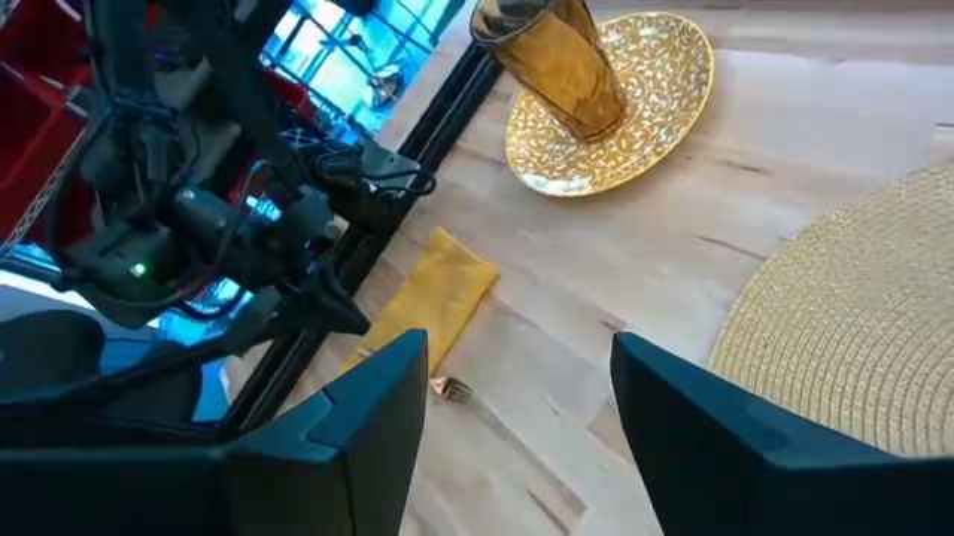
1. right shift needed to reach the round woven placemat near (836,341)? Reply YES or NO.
YES
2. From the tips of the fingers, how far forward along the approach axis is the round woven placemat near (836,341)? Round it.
The round woven placemat near (836,341) is 17 cm ahead.
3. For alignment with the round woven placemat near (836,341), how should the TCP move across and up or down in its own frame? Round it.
The alignment correction needed for the round woven placemat near (836,341) in the end effector's frame is 22 cm to the right and 9 cm down.
